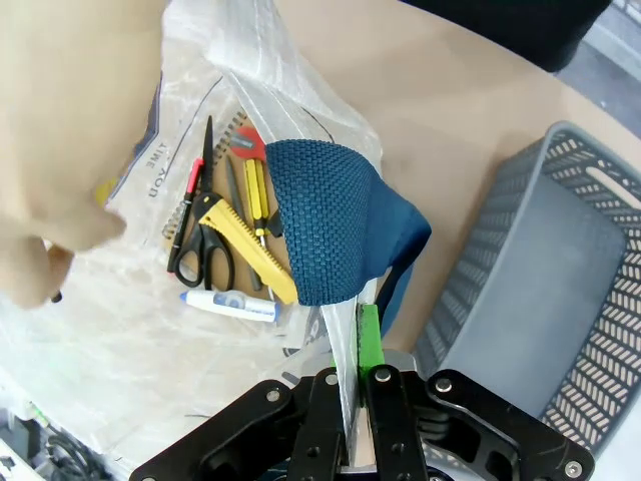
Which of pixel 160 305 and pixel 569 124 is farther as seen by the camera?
pixel 160 305

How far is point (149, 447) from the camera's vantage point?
0.432 m

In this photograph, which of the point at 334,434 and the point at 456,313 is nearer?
the point at 334,434

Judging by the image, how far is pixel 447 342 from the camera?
275mm

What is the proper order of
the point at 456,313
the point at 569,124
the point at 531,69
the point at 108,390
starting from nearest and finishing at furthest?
the point at 569,124 < the point at 456,313 < the point at 531,69 < the point at 108,390

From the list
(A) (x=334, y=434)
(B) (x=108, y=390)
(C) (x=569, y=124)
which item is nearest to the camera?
(A) (x=334, y=434)

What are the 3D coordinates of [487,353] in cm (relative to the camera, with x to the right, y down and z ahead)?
(18.7, 11.8, 36.9)

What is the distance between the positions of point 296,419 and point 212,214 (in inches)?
11.07

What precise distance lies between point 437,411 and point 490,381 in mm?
342

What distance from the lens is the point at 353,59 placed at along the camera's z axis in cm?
35.7

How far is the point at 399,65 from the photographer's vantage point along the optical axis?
13.86 inches

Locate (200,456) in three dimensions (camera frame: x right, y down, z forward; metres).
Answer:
(-0.030, 0.051, 0.076)

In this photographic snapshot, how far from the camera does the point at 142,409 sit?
426 millimetres

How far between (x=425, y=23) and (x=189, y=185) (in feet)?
1.030

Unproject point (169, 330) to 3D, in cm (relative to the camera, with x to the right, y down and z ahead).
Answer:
(-18.4, 9.9, 40.8)

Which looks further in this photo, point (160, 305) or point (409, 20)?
point (160, 305)

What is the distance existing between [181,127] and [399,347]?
0.348 metres

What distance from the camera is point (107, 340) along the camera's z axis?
1.385 ft

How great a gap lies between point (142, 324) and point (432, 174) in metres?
0.383

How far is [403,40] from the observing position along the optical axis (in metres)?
0.348

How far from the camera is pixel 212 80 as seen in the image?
377mm

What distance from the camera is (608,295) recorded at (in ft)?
1.124

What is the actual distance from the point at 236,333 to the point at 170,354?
0.098m
